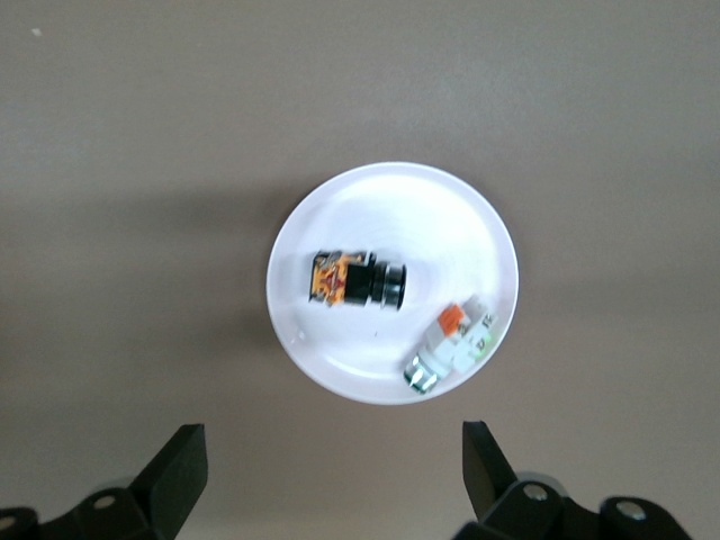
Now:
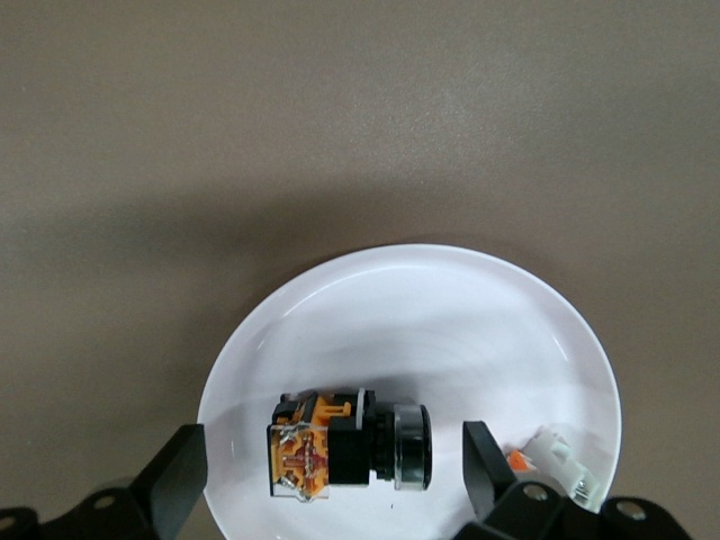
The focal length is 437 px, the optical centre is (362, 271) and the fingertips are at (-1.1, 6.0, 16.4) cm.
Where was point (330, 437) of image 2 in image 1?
[348, 268]
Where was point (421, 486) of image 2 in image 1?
[395, 308]
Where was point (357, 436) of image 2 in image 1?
[364, 270]
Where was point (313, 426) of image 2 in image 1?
[340, 262]
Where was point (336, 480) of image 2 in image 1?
[349, 295]
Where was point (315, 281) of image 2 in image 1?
[349, 180]
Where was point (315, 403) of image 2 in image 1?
[341, 255]
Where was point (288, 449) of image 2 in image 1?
[323, 274]
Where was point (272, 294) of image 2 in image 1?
[323, 184]
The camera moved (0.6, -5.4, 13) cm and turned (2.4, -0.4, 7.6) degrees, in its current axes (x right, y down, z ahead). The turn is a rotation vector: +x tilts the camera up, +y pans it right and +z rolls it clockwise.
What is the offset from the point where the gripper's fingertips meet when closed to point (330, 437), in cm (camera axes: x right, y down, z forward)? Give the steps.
Match in image 1: (348, 268)
Lens distortion: small
With the camera's turn undone = (348, 268) rotated by (-2.4, 0.4, -7.6) degrees = (352, 288)
Disparity in y = 288 - 437 = -149 px
Pixels from centre = 288 - 271 = 17 px
Depth = (focal length · move down - pixels from centre · move ahead) / disparity = (437 · (-5.4) - 17 · 13) / (-149) = (-2359.8 - 221) / (-149) = -2580.8 / (-149) = 17.3 cm
Right of the camera = (x - centre x) · depth / focal length = (330 - 362) · 17.3 / 437 = -1.3 cm
Down from the camera = (y - centre y) · depth / focal length = (437 - 271) · 17.3 / 437 = 6.6 cm
From the fingertips = (right, down, depth) - fingertips = (-1.3, 6.6, 17.3) - (-1.1, 6.0, 16.4) = (-0.2, 0.6, 0.9) cm
Would the fingertips close on that exact spot? maybe
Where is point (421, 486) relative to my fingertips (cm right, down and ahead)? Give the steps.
Match in image 1: (395, 308)
Lens distortion: small
With the camera's turn undone = (395, 308) rotated by (-2.4, 0.4, -7.6) degrees = (404, 322)
Disparity in y = 322 - 486 = -164 px
Pixels from centre = 322 - 271 = 51 px
Depth = (focal length · move down - pixels from centre · move ahead) / disparity = (437 · (-5.4) - 51 · 13) / (-164) = (-2359.8 - 663) / (-164) = -3022.8 / (-164) = 18.4 cm
Right of the camera = (x - centre x) · depth / focal length = (421 - 362) · 18.4 / 437 = 2.5 cm
Down from the camera = (y - centre y) · depth / focal length = (486 - 271) · 18.4 / 437 = 9.1 cm
From the fingertips = (right, down, depth) - fingertips = (2.5, 9.1, 18.4) - (-1.1, 6.0, 16.4) = (3.6, 3.1, 2.0) cm
Would the fingertips close on that exact spot? no
